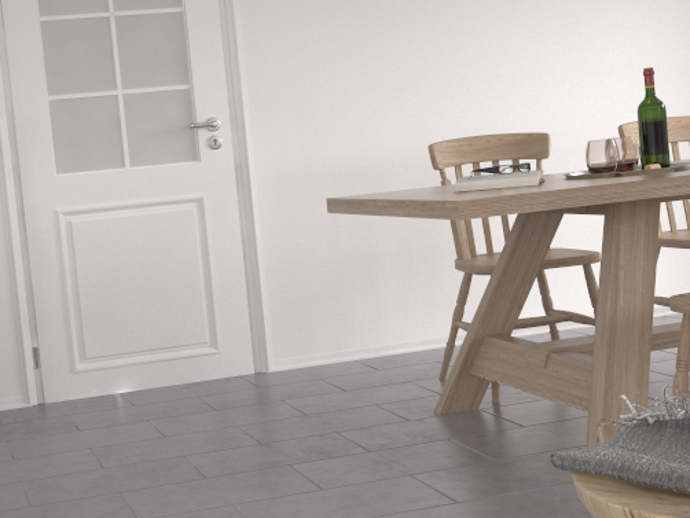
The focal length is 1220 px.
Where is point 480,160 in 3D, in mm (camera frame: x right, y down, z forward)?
(504, -372, 4634)

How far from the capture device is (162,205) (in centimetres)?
495

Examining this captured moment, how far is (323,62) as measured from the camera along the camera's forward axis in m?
5.14

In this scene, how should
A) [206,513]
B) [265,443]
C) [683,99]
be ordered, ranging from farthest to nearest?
[683,99], [265,443], [206,513]

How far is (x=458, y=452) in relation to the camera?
357 cm

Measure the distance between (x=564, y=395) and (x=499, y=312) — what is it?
0.57 meters

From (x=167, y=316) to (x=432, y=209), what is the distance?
81.3 inches

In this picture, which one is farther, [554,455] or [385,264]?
[385,264]

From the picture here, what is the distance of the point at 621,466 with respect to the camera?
1507 millimetres

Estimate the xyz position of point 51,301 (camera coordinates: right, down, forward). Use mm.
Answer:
(-1175, 172, 4808)

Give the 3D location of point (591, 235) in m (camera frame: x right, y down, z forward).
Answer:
(1.10, -0.11, 5.60)

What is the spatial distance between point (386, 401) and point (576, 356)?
99 cm

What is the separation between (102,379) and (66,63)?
1.29 metres

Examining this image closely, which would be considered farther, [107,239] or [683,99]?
[683,99]

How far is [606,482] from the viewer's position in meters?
1.51

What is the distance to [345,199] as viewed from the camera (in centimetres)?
378

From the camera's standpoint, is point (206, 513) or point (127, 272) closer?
point (206, 513)

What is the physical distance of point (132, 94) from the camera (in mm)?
4895

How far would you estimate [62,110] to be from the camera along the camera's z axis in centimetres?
480

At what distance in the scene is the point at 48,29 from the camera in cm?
477

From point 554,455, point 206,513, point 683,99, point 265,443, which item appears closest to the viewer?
point 554,455

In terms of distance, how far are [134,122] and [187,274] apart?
66 cm

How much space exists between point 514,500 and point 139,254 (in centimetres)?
232
